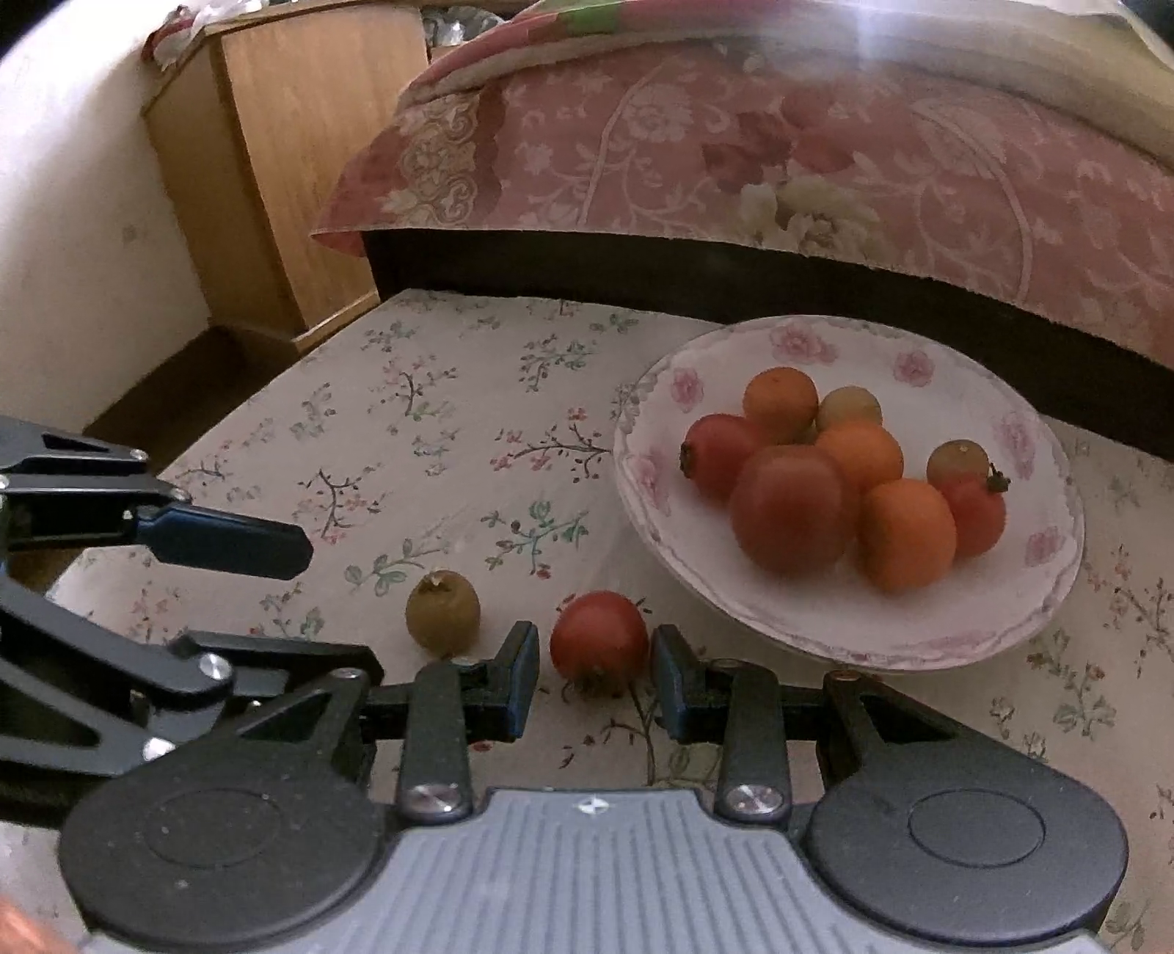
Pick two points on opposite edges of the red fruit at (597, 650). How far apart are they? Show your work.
Real size: about 2.7 cm
Endpoints: (581, 687), (623, 595)
Size in the image = sqrt((623 - 581)^2 + (687 - 595)^2) = 101 px
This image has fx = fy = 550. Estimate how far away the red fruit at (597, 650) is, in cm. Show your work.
Depth = focal length * real size / size in the image = 550 * 2.7 / 101 = 14.7 cm
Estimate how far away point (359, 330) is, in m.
0.36
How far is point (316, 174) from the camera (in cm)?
60.4
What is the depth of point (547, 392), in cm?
27.5
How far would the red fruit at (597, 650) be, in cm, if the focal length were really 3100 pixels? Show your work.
Depth = focal length * real size / size in the image = 3100 * 2.7 / 101 = 82.9 cm
